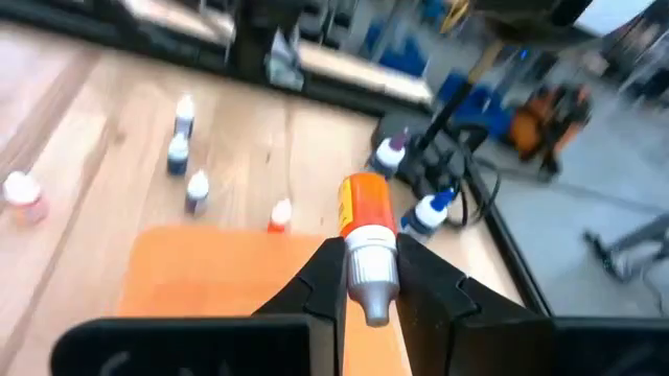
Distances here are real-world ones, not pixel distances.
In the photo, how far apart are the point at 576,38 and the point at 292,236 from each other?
0.35m

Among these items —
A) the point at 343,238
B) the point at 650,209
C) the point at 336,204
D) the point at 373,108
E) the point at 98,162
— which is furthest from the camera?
the point at 650,209

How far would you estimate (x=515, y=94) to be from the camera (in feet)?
10.22

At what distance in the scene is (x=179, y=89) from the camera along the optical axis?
42.4 cm

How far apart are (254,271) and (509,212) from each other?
7.311 ft

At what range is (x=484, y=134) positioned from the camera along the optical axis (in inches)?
24.10

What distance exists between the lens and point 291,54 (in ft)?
1.60

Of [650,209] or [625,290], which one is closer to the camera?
[625,290]

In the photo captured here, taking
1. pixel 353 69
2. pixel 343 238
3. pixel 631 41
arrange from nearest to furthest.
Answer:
pixel 343 238
pixel 353 69
pixel 631 41

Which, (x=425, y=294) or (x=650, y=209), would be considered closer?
(x=425, y=294)

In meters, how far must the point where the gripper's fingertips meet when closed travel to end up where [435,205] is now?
0.22

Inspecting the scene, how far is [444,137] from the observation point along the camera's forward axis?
0.53 m

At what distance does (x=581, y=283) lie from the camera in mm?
1985

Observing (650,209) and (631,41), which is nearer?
(650,209)

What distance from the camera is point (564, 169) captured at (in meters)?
2.82

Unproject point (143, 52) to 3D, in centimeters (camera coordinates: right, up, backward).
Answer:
(-24.5, 17.5, -42.8)

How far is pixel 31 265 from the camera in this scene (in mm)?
242

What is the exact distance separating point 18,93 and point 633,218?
378.1 cm

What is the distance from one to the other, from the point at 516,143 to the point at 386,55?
48.44 inches

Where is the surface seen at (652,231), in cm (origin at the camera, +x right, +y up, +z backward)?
(225.4, -29.4, -238.0)

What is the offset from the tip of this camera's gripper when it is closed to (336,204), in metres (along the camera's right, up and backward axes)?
(-0.010, 0.002, -0.294)

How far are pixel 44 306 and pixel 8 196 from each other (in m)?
0.08

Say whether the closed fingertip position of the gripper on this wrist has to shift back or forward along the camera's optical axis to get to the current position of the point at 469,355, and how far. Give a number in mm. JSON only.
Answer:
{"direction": "back", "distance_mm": 56}

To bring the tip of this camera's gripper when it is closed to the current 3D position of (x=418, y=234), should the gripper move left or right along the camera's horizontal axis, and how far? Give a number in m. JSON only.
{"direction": "right", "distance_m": 0.069}

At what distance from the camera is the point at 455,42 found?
381.4 cm

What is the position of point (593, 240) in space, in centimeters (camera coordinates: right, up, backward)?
(181.0, -35.7, -235.1)

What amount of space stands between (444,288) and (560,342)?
34mm
